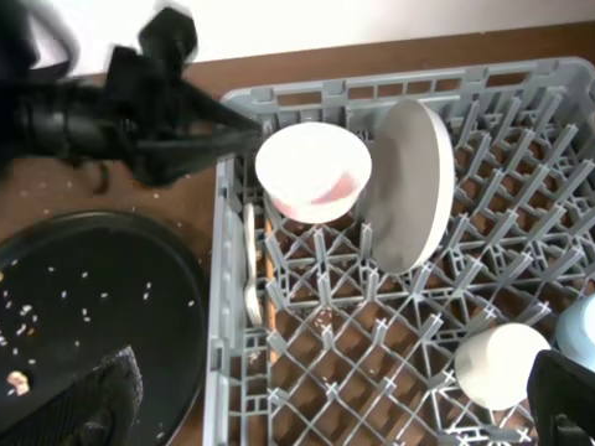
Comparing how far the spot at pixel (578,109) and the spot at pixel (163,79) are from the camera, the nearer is the spot at pixel (163,79).
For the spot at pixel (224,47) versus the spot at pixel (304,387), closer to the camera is the spot at pixel (304,387).
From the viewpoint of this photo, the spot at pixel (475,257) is 495 millimetres away.
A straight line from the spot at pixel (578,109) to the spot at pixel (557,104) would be 40 millimetres long.
